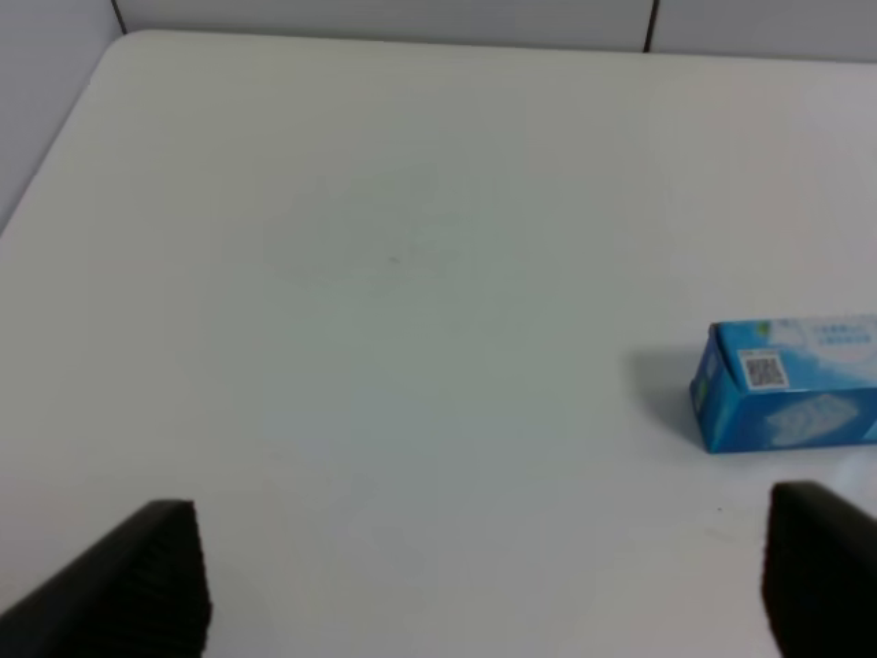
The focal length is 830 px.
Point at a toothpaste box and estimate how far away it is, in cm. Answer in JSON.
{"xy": [777, 384], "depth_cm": 37.1}
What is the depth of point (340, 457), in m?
0.41
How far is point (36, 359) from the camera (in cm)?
44.7
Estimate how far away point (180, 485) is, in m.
0.40
